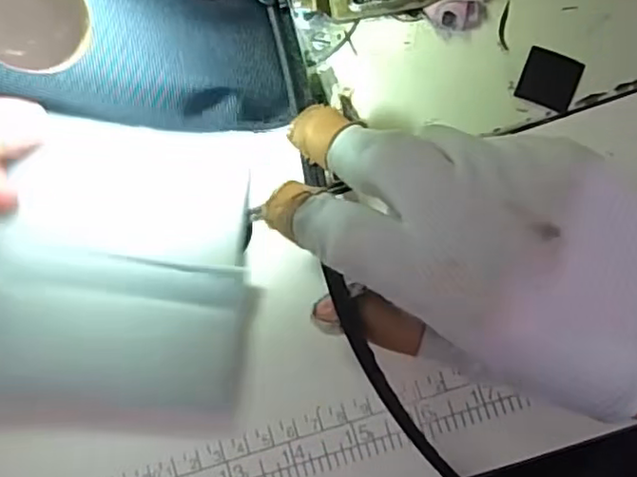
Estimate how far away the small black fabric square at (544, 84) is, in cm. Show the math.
Edge pixels: (522, 68), (577, 89)
Real size ≈ 2.3 cm
Apparent size = sqrt((577 - 522)^2 + (89 - 68)^2) = 59 px
Focal length ≈ 630 px
Distance from the camera = focal length * real size / apparent size = 630 * 2.3 / 59 = 24.6 cm
